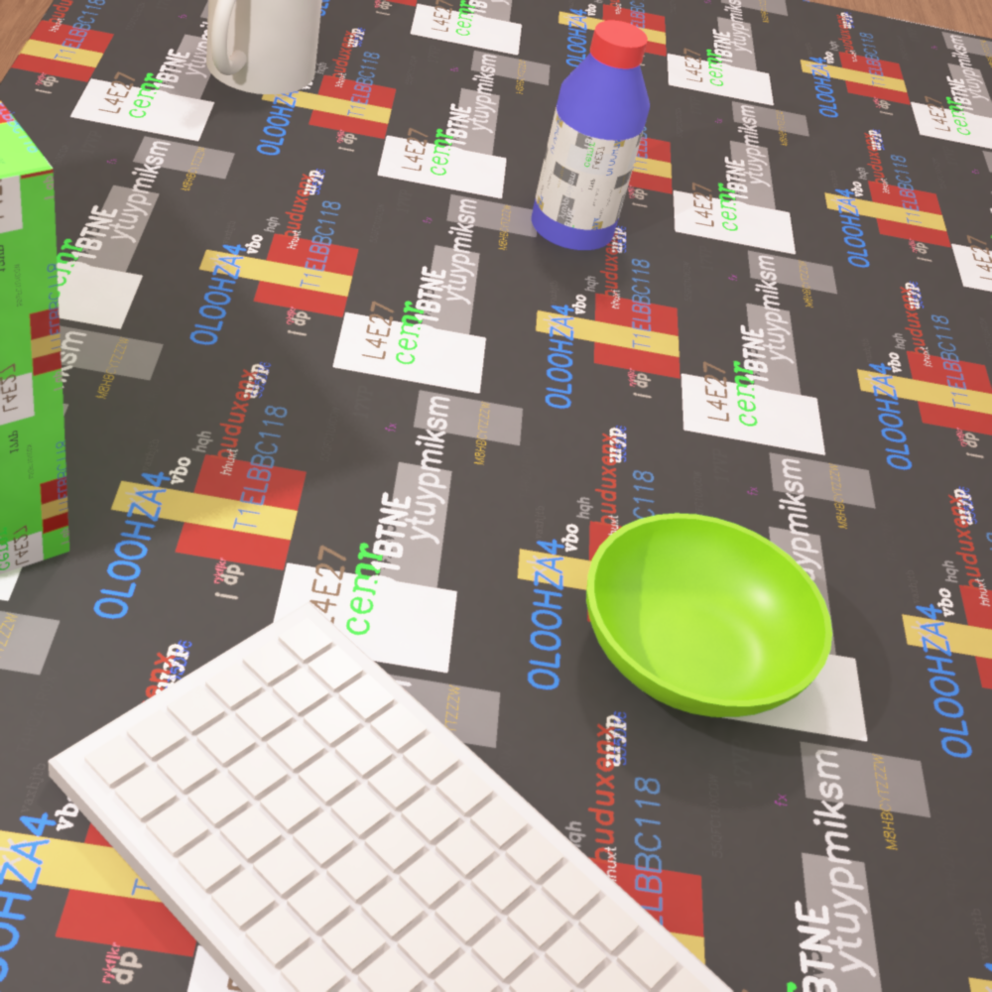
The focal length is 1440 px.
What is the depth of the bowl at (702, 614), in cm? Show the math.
Actual size ≈ 10.9 cm
Edge pixels: (588, 577), (827, 656)
Size in pixels = √((827 − 588)² + (656 − 577)²) = 252 px
Depth = focal length × actual size ÷ size in pixels = 1440 × 10.9 ÷ 252 = 62.3 cm
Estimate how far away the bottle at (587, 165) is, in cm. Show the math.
Actual size ≈ 13.4 cm
Edge pixels: (567, 247), (623, 22)
Size in pixels = √((623 − 567)² + (247 − 22)²) = 232 px
Depth = focal length × actual size ÷ size in pixels = 1440 × 13.4 ÷ 232 = 83.2 cm
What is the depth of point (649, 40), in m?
1.085
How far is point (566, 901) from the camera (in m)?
0.537
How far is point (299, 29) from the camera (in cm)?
91.2
